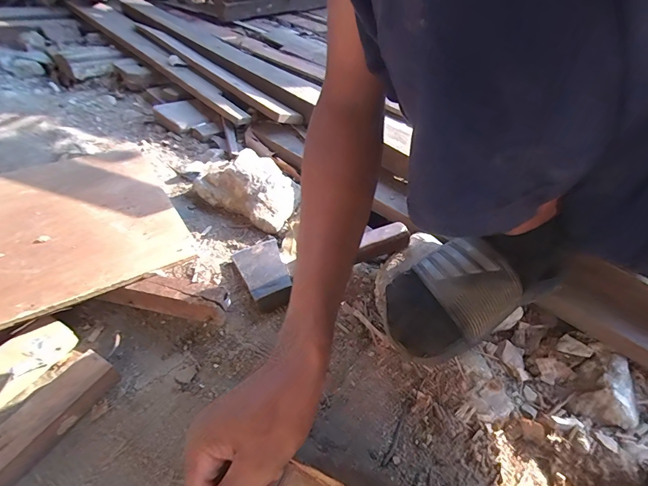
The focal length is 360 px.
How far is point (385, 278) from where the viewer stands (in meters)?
0.486

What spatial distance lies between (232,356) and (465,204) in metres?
0.310

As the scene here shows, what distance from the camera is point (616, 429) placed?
0.385 meters

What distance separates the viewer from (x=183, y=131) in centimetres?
74.1

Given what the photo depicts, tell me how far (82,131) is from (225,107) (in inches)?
11.68

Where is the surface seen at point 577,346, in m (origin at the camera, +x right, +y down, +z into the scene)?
(0.320, 0.130, 0.452)

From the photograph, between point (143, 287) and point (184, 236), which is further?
point (184, 236)

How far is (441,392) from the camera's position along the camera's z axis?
0.408 m

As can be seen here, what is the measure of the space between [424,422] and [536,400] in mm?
142

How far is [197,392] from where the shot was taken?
1.275 ft

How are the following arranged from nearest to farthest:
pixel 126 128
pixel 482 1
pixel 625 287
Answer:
pixel 482 1, pixel 625 287, pixel 126 128

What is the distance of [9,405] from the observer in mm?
369

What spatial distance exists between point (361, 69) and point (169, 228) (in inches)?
13.27

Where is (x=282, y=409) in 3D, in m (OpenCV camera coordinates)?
(-0.026, 0.103, 0.222)

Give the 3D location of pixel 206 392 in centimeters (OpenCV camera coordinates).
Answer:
(-12.8, 16.3, 39.0)

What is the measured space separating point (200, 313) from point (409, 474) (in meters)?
0.283

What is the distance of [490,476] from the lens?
13.97 inches

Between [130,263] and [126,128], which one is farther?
[126,128]

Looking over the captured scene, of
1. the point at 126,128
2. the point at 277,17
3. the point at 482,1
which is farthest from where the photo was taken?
the point at 277,17

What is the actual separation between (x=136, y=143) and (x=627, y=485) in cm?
87.5

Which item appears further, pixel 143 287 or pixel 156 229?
pixel 156 229

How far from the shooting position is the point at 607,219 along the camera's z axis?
33.1 centimetres

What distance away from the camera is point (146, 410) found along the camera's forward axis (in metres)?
0.374
